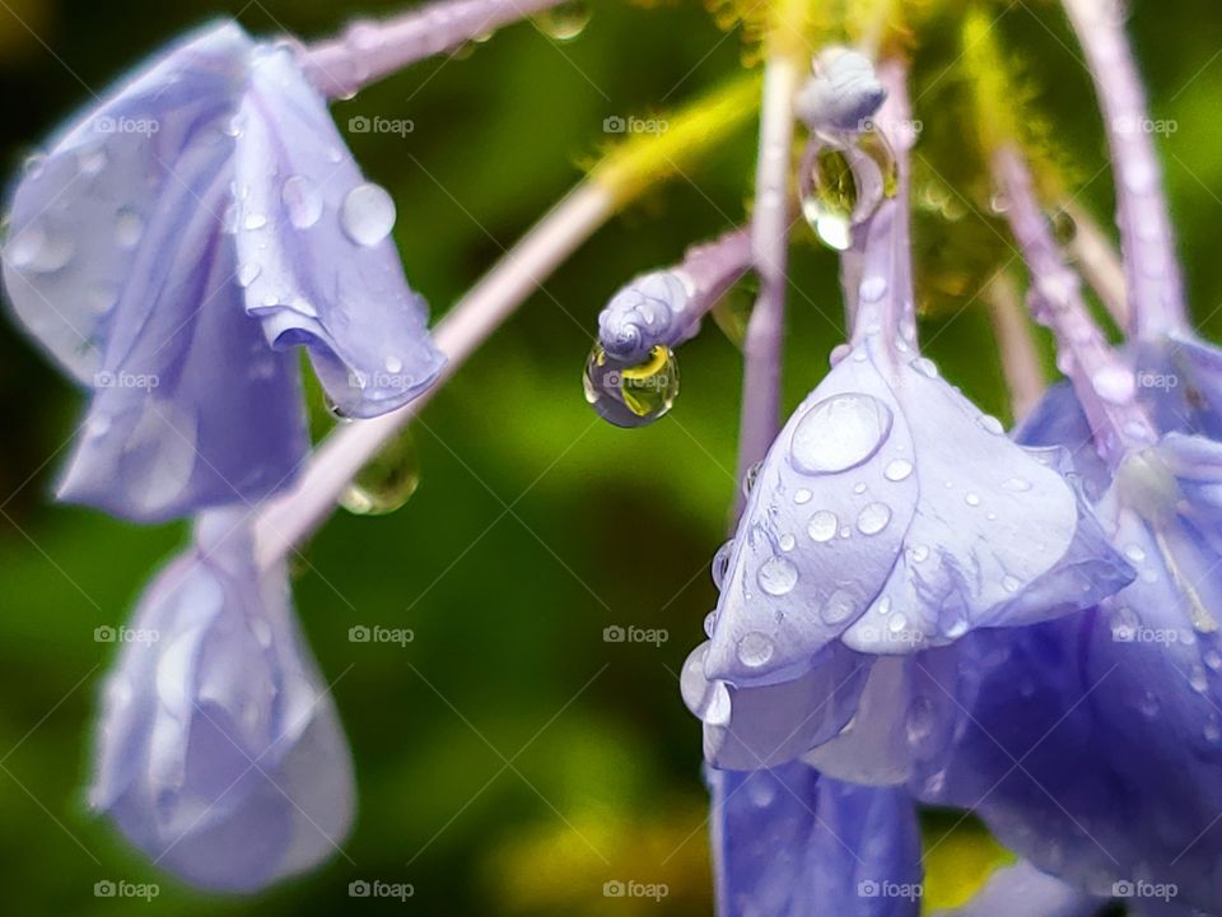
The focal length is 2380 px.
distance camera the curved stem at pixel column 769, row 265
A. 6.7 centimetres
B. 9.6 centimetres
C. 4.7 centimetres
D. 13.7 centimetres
B
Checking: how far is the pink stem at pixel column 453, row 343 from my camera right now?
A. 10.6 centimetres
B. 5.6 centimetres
A
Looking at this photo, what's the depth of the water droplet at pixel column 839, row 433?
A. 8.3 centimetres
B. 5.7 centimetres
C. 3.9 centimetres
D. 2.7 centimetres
A
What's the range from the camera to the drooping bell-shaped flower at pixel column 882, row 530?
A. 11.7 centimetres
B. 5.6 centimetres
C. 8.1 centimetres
C
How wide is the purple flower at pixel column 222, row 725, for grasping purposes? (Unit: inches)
0.4 inches.
